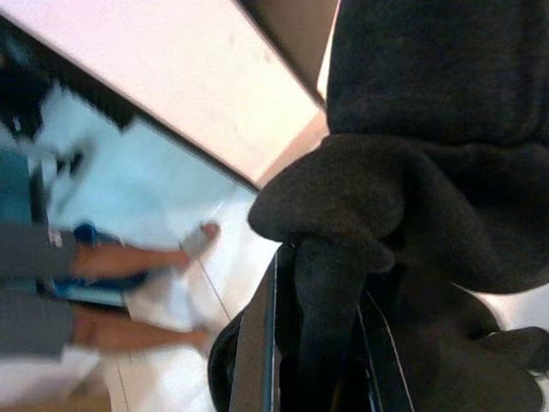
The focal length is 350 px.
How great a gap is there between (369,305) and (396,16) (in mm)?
68

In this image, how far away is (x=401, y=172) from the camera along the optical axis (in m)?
0.07

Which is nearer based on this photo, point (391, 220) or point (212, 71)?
point (391, 220)

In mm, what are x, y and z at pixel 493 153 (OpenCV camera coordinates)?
(54, -13, 86)

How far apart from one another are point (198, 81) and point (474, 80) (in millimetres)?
883

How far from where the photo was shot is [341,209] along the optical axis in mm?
65

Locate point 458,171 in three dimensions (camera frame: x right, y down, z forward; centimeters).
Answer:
(4.5, -0.9, 8.6)

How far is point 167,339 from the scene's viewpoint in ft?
3.59

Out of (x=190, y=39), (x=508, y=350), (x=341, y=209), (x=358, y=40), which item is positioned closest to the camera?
(x=341, y=209)

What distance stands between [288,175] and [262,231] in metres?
0.01

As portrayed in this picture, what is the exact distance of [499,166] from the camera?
0.283 feet

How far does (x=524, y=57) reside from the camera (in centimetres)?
8.3

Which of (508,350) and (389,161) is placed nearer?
(389,161)

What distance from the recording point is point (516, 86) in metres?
0.08

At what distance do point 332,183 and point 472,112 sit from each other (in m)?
0.04

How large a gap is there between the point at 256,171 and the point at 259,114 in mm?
199

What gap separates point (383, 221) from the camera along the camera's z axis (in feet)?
0.22

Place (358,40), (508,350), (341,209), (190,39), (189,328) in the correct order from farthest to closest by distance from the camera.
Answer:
(189,328) > (190,39) > (508,350) > (358,40) > (341,209)

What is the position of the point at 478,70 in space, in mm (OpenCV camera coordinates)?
(48, -32, 82)

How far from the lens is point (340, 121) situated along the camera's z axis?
0.310 ft

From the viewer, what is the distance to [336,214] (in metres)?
0.07

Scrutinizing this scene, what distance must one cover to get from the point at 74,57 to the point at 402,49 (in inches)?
32.26

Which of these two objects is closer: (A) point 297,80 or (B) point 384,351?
(B) point 384,351
